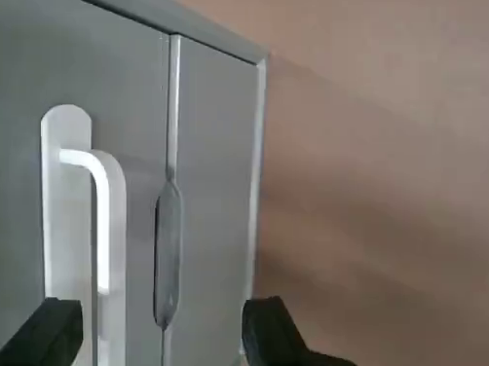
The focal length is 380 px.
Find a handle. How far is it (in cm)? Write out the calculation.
Position in the image: (100, 307)
Edges: (43, 261), (124, 260)
Apparent size = √((124 - 43)² + (261 - 260)²) = 81 px
Physical size ≈ 3.8 cm
Depth = focal length · physical size / apparent size = 380 · 3.8 / 81 = 17.8 cm
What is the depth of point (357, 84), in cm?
34.7
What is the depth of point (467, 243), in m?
0.317
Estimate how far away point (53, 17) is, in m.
0.170
